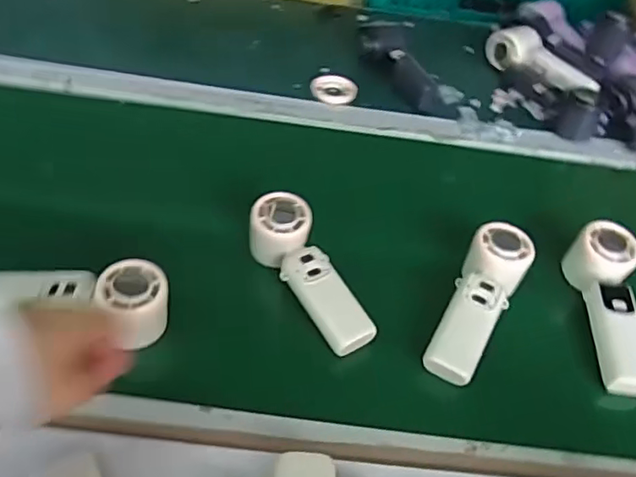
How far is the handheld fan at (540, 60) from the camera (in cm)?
85.1
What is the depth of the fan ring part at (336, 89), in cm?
79.7
